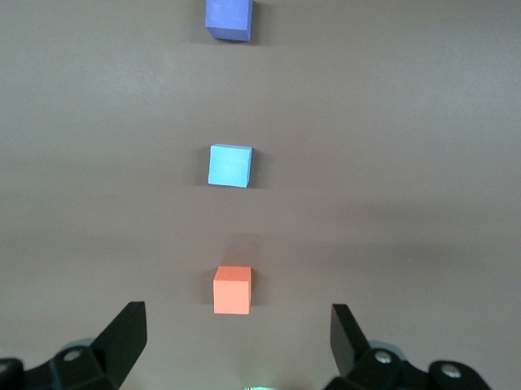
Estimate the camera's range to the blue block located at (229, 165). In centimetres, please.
~48.9 cm
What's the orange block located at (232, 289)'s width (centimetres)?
~6.4 cm
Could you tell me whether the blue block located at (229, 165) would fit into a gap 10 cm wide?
Yes
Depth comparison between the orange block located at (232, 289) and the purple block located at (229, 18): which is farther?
The orange block
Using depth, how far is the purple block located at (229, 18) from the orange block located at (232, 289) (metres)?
~0.423 m
